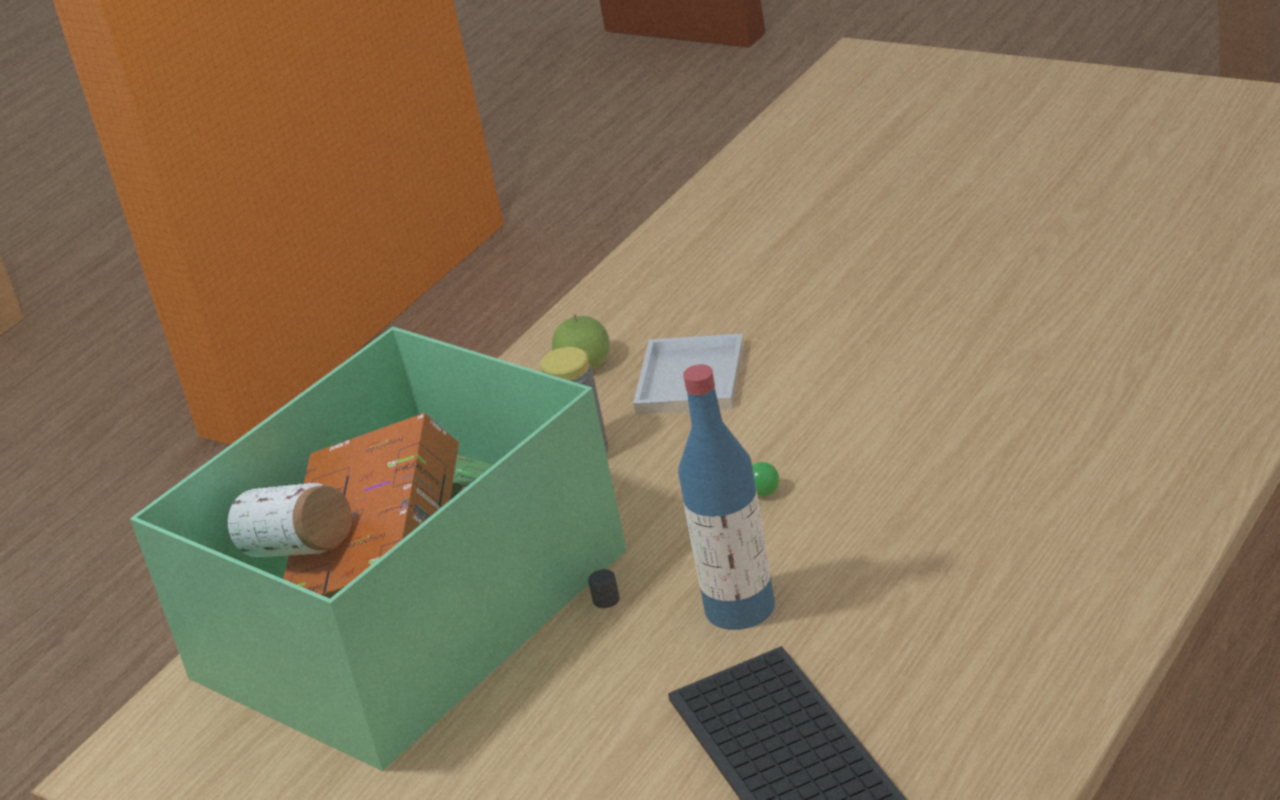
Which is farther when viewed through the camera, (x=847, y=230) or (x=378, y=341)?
(x=847, y=230)

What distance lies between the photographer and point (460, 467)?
8.055 ft

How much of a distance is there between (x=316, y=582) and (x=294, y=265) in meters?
1.757

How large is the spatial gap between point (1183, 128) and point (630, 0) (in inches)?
89.19

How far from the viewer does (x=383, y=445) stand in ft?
7.720

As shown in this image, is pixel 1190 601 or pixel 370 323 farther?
pixel 370 323

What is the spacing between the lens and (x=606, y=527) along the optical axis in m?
2.419

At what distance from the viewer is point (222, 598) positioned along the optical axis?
2.240 meters

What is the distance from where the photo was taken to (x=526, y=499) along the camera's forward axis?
229.7 centimetres

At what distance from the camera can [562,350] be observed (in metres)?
2.572

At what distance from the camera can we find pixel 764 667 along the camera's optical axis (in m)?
2.231

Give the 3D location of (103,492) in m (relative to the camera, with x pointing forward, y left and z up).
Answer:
(3.903, 0.952, -0.164)

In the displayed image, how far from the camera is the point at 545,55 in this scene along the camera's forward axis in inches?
202.79

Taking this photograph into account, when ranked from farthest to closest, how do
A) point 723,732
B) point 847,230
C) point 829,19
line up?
point 829,19 > point 847,230 > point 723,732

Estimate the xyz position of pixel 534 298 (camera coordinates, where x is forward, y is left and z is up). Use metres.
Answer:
(4.221, 0.202, 0.195)

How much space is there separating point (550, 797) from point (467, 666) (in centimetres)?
20.0

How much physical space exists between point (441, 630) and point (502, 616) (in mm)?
93
